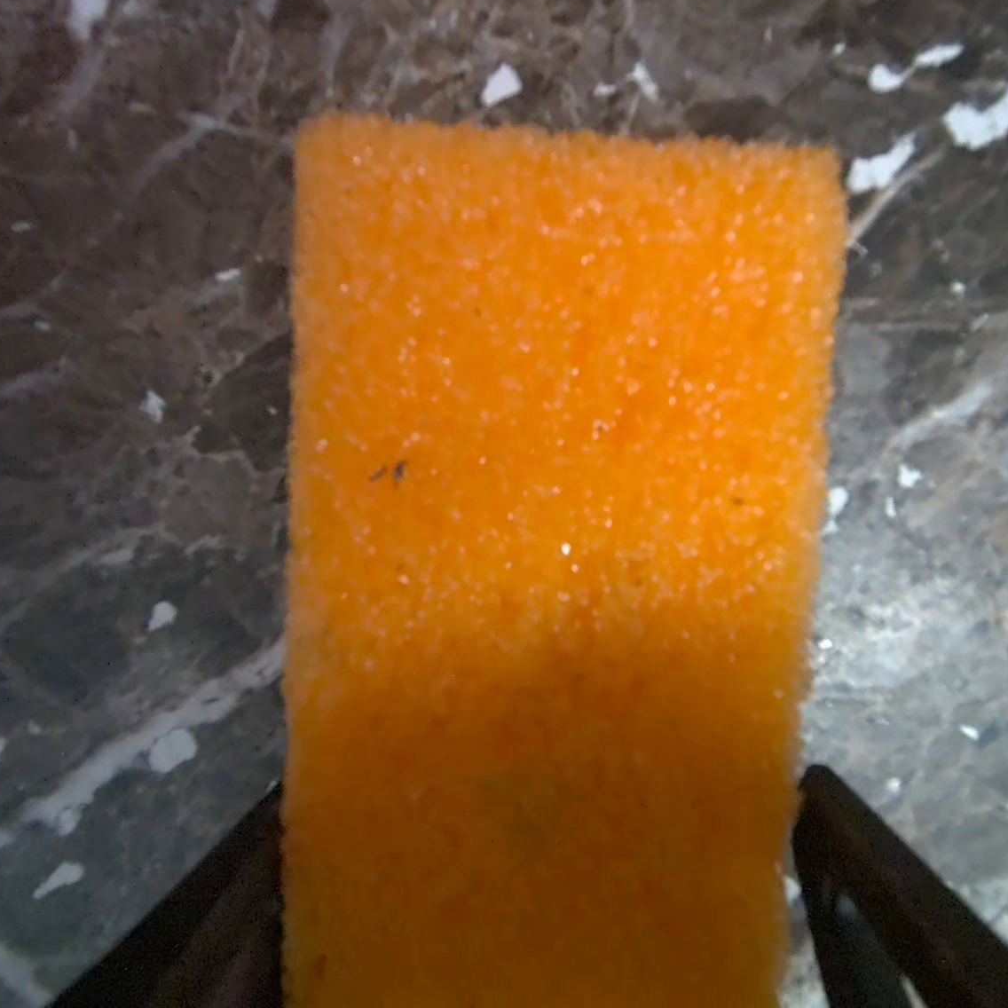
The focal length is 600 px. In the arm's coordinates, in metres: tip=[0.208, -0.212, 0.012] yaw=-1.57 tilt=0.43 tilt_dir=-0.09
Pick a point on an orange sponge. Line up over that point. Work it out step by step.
Orange sponge: at (563, 406)
Where the gripper would land: (545, 785)
Gap right in the image ≈ 0.001 m
Gap up in the image ≈ 0.057 m
Image right, in the arm's axes = (cos(yaw), sin(yaw)) = (cos(-1.57), sin(-1.57)) = (0.001, -1.000)
Image up, in the arm's axes = (-sin(yaw), cos(yaw)) = (1.000, 0.001)
Move = gap right * image right + gap up * image up = 0.001 * (0.001, -1.000) + 0.057 * (1.000, 0.001) = (0.057, -0.001) m
Goal = tip + move = (0.208, -0.212) + (0.057, -0.001) = (0.265, -0.213) m
Length of the move = sqrt(0.057^2 + (-0.001)^2) = 0.057 m
Lined up to begin with (within 0.02 m)? 0.057 >= 0.02, so no
